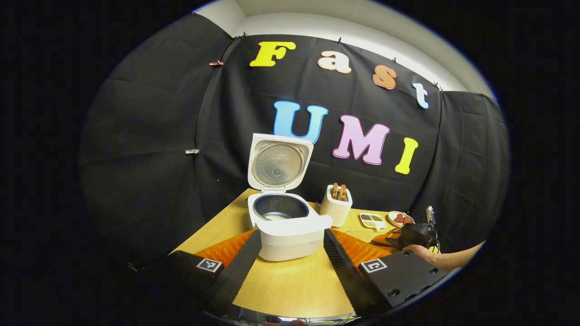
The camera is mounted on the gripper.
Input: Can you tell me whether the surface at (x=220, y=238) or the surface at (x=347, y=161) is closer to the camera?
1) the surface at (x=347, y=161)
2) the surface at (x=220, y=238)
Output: 2)
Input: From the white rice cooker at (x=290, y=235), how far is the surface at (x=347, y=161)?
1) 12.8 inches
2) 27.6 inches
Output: 2)
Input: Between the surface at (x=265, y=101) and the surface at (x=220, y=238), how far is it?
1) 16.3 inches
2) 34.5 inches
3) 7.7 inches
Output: 2)
